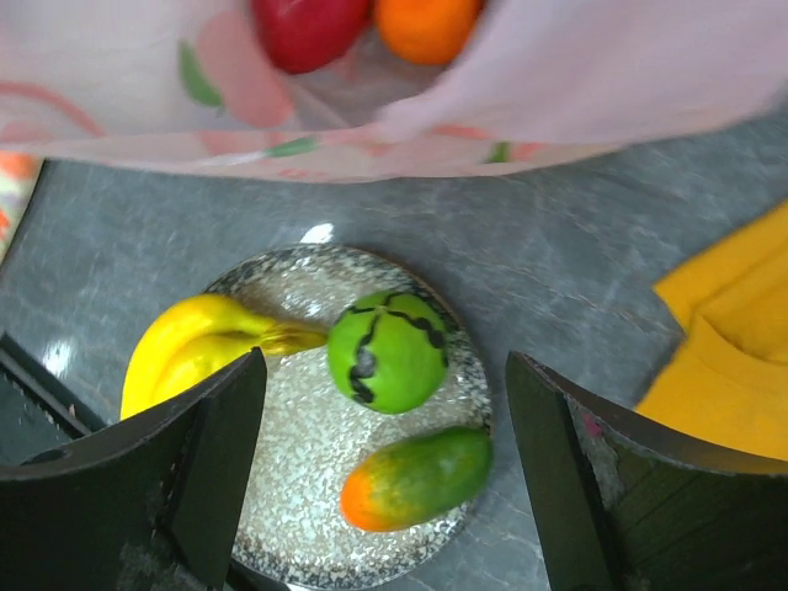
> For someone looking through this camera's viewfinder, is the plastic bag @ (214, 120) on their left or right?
Left.
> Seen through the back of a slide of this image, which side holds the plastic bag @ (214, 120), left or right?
Right.
